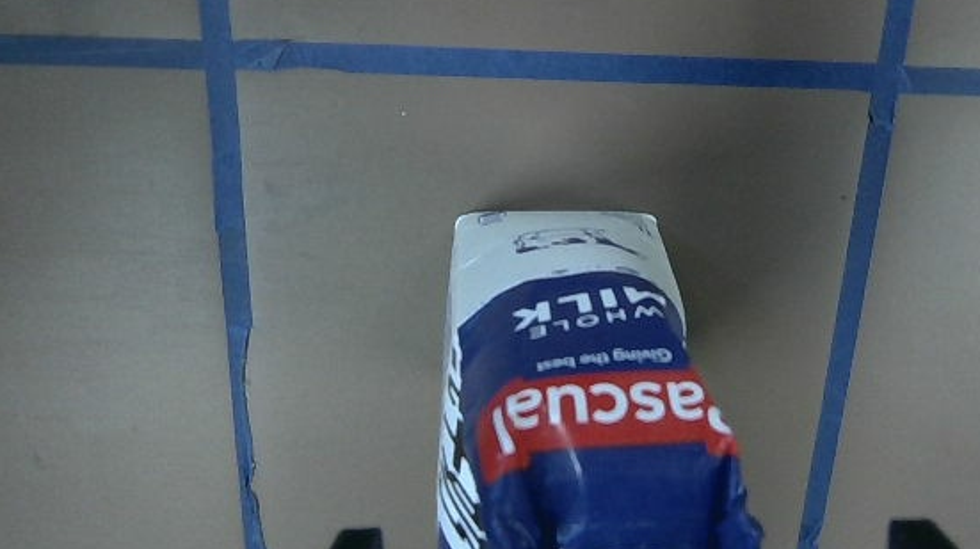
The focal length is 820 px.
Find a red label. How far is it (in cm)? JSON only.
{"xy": [623, 407], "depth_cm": 15.3}
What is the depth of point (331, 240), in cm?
30.8
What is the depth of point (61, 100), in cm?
28.4
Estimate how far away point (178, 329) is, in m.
0.315
